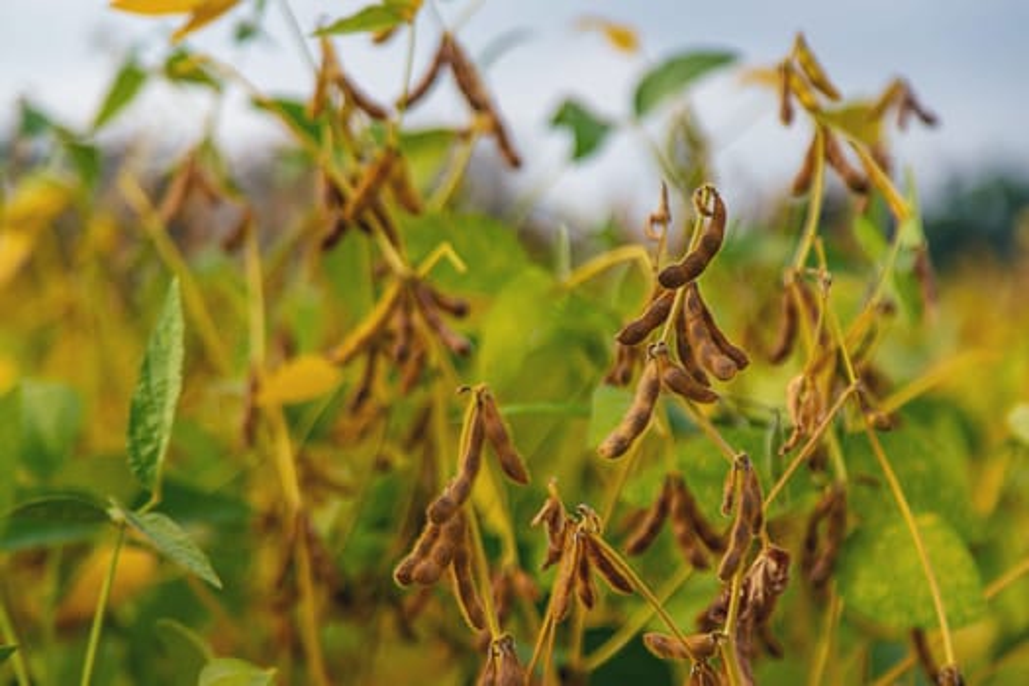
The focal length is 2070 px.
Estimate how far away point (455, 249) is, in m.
1.003
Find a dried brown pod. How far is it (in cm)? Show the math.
Pixel: (463, 473)
Endpoints: (441, 522), (481, 406)
Span in pixels = √((481 - 441)² + (522 - 406)²) = 123 px
Real span ≈ 4.3 cm
Distance from the camera = focal length · real span / span in pixels = 2070 · 4.3 / 123 = 72.4 cm
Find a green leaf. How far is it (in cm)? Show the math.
Pixel: (157, 392)
Endpoints: (144, 487), (177, 281)
Span in pixels = √((177 - 144)² + (487 - 281)²) = 209 px
Real span ≈ 8.4 cm
Distance from the camera = focal length · real span / span in pixels = 2070 · 8.4 / 209 = 83.2 cm
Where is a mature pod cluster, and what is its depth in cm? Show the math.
Pixel: (685, 326)
Endpoints: (624, 453), (714, 189)
Span in pixels = √((714 - 624)² + (453 - 189)²) = 279 px
Real span ≈ 9.8 cm
Distance from the camera = focal length · real span / span in pixels = 2070 · 9.8 / 279 = 72.7 cm
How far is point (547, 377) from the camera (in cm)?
105.3
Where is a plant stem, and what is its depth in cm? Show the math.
Pixel: (918, 543)
Endpoints: (867, 422), (955, 663)
Span in pixels = √((955 - 867)² + (663 - 422)²) = 257 px
Real span ≈ 10.0 cm
Distance from the camera = focal length · real span / span in pixels = 2070 · 10.0 / 257 = 80.5 cm
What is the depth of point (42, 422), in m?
1.015
